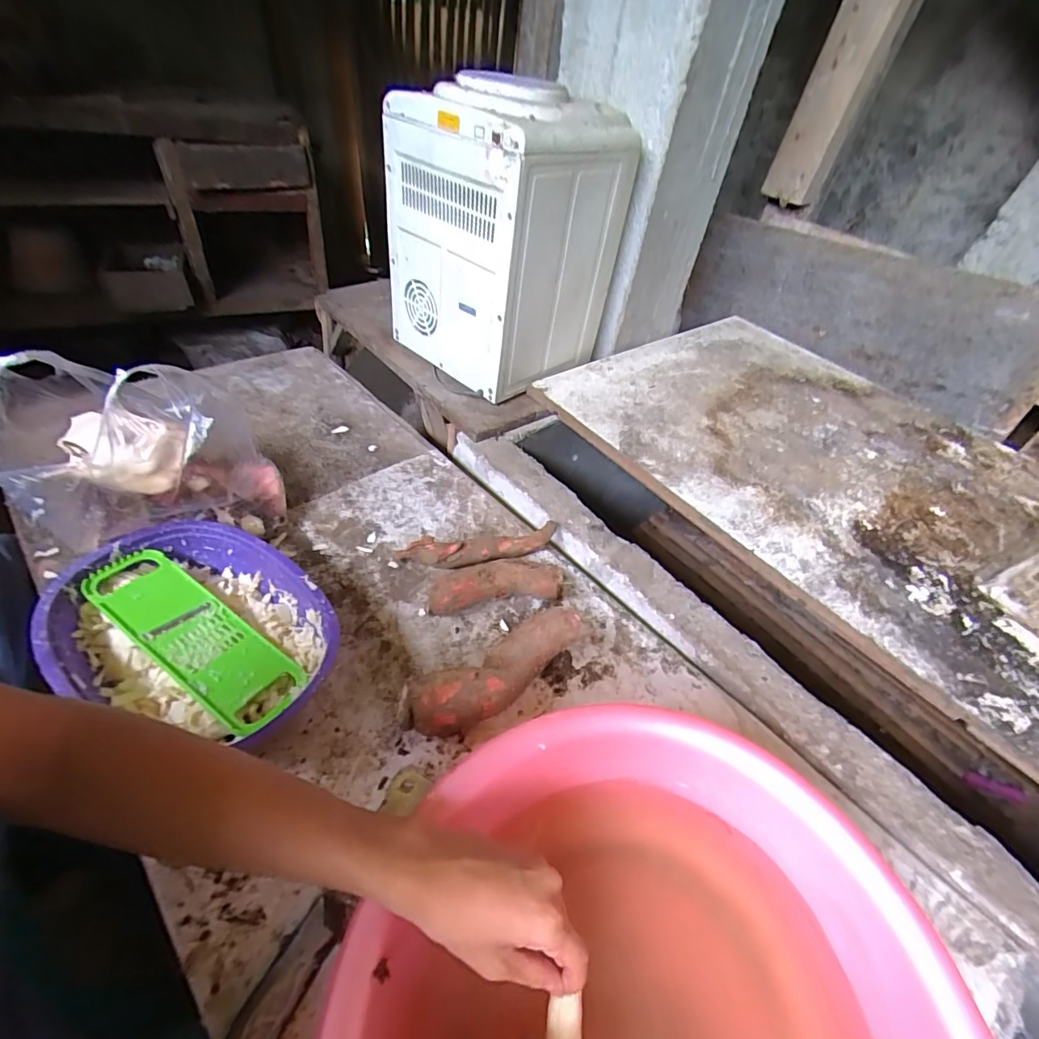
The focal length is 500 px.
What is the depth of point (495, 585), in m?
0.614
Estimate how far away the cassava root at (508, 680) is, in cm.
54.3
